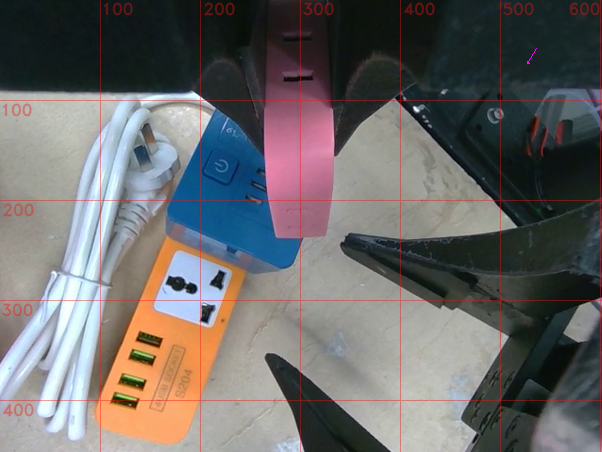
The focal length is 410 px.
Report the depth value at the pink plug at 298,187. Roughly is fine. 102 mm
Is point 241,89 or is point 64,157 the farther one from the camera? point 64,157
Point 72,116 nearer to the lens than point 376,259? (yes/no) no
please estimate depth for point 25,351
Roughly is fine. 186 mm
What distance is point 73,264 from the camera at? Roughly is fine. 200 mm
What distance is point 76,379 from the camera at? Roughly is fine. 191 mm
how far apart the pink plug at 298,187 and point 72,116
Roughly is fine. 201 mm
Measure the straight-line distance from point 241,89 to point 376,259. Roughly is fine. 115 mm
